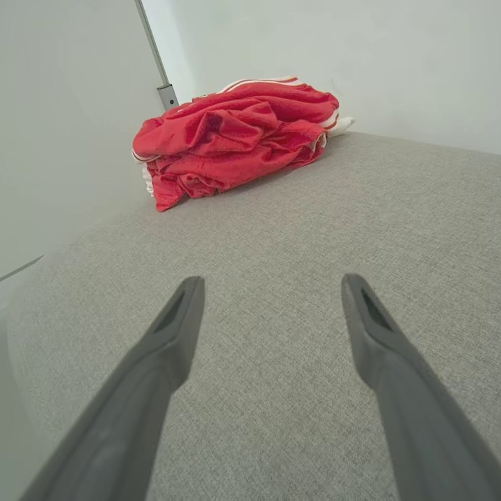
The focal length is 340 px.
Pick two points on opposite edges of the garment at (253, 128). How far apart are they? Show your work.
Actual size ≈ 25.6 cm
Edge pixels: (141, 166), (338, 101)
Size in the image = √((338 − 141)² + (166 − 101)²) = 207 px
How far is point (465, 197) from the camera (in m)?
0.285
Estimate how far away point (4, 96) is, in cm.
81.3
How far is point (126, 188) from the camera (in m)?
1.069
